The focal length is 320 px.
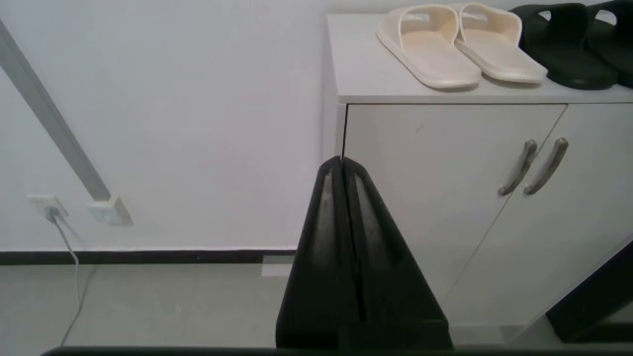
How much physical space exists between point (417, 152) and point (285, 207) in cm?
49.1

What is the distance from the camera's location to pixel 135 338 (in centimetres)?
81.7

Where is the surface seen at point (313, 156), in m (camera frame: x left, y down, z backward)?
(-0.001, -0.053, -0.698)

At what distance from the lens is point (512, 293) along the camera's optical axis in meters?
0.620

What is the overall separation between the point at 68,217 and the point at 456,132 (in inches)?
35.83

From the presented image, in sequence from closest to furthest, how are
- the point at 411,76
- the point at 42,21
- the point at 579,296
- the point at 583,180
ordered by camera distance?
the point at 411,76 < the point at 583,180 < the point at 42,21 < the point at 579,296

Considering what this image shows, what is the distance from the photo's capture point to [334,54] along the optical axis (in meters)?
0.376

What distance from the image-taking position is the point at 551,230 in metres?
0.485

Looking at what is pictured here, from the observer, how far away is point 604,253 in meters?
0.534

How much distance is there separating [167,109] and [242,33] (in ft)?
0.689

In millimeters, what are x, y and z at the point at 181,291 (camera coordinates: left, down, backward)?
(365, 306, -898)

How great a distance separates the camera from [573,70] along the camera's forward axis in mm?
338

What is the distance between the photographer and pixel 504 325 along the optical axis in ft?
2.443

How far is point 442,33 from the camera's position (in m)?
0.387

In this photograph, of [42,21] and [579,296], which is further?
[579,296]

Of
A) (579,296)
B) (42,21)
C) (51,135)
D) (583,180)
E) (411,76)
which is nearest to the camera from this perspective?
(411,76)

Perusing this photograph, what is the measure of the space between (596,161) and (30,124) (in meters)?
0.935

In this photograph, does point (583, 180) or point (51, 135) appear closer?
point (583, 180)

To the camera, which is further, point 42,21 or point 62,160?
point 62,160

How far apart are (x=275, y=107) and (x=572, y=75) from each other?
0.446 m

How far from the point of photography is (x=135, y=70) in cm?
56.2

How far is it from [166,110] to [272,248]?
479mm

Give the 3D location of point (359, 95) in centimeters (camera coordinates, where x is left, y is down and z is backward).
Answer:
(-4.5, -8.2, -31.0)
